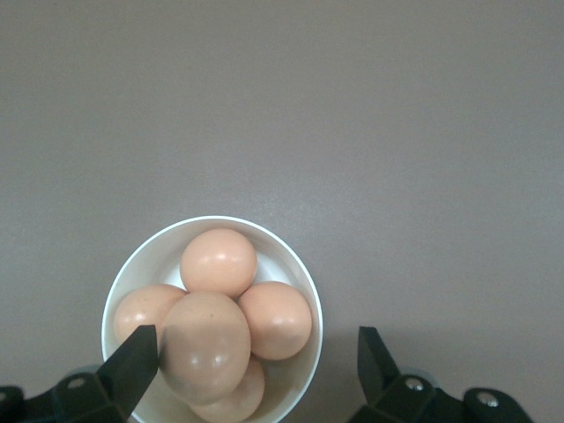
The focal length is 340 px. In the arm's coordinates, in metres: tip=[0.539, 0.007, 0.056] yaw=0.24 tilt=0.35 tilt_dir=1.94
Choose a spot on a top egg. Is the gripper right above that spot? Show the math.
Top egg: pixel (218, 262)
Spot straight below the gripper: (264, 334)
Error right in the image: about -0.026 m
Error up in the image: about 0.038 m
Image right, in the arm's axes = (cos(yaw), sin(yaw)) = (cos(0.24), sin(0.24)) = (0.971, 0.238)
Image up, in the arm's axes = (-sin(yaw), cos(yaw)) = (-0.238, 0.971)
Move = error right * image right + error up * image up = -0.026 * (0.971, 0.238) + 0.038 * (-0.238, 0.971) = (-0.034, 0.031) m
New position = tip + move = (0.539, 0.007) + (-0.034, 0.031) = (0.505, 0.038) m
Length of the move = sqrt((-0.034)^2 + 0.031^2) = 0.046 m
Lined up (within 0.02 m)? 0.046 >= 0.02, so no
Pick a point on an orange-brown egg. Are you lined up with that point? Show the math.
Orange-brown egg: pixel (277, 312)
Spot straight below the gripper: (264, 334)
Error right in the image: about 0.007 m
Error up in the image: about 0.012 m
Image right, in the arm's axes = (cos(yaw), sin(yaw)) = (cos(0.24), sin(0.24)) = (0.971, 0.238)
Image up, in the arm's axes = (-sin(yaw), cos(yaw)) = (-0.238, 0.971)
Move = error right * image right + error up * image up = 0.007 * (0.971, 0.238) + 0.012 * (-0.238, 0.971) = (0.004, 0.013) m
New position = tip + move = (0.539, 0.007) + (0.004, 0.013) = (0.543, 0.020) m
Length of the move = sqrt(0.004^2 + 0.013^2) = 0.014 m
Lined up (within 0.02 m)? 0.014 < 0.02, so yes
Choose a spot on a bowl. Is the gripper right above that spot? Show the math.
Bowl: pixel (153, 263)
Spot straight below the gripper: (264, 334)
Error right in the image: about -0.067 m
Error up in the image: about 0.038 m
Image right, in the arm's axes = (cos(yaw), sin(yaw)) = (cos(0.24), sin(0.24)) = (0.971, 0.238)
Image up, in the arm's axes = (-sin(yaw), cos(yaw)) = (-0.238, 0.971)
Move = error right * image right + error up * image up = -0.067 * (0.971, 0.238) + 0.038 * (-0.238, 0.971) = (-0.074, 0.021) m
New position = tip + move = (0.539, 0.007) + (-0.074, 0.021) = (0.465, 0.028) m
Length of the move = sqrt((-0.074)^2 + 0.021^2) = 0.077 m
Lined up (within 0.02 m)? 0.077 >= 0.02, so no
